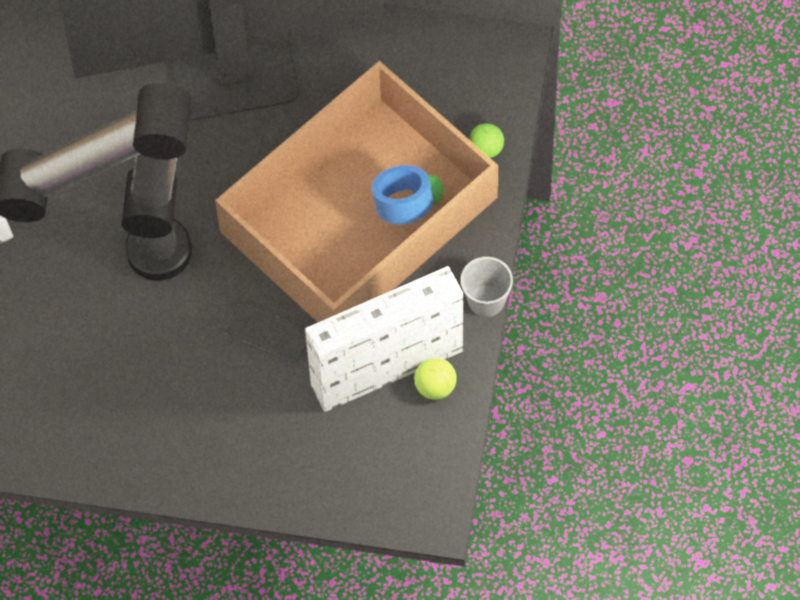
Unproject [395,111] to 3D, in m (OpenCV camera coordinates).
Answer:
(-0.008, -0.342, 5.637)

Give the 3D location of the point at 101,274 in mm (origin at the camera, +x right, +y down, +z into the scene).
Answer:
(-530, -45, 5511)

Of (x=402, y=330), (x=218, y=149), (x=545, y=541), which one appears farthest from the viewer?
(x=545, y=541)

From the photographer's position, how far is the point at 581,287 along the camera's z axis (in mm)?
6249

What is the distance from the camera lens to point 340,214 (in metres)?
5.552

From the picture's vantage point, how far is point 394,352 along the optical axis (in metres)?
5.305

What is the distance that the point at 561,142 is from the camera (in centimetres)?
639.6

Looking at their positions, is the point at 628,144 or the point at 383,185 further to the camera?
the point at 628,144

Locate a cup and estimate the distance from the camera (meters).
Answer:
(486,285), 5.483 meters

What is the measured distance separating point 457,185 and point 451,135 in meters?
0.111

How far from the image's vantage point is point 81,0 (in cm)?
536.2

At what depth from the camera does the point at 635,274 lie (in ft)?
20.537

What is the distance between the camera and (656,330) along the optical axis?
6.204 metres

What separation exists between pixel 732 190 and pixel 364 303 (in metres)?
1.363

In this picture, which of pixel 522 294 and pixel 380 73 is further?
pixel 522 294

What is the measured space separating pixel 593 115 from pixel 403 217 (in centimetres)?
108.6

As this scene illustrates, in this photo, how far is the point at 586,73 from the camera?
646.7 cm

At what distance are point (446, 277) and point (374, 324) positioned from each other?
149 millimetres
